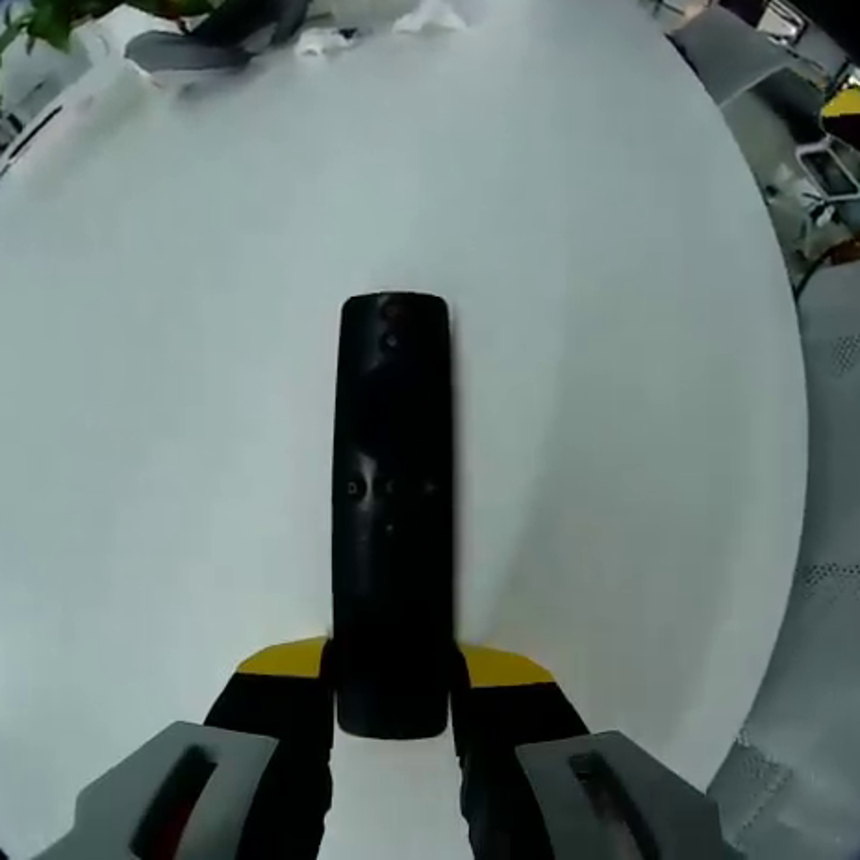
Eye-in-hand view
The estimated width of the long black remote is 34 mm.
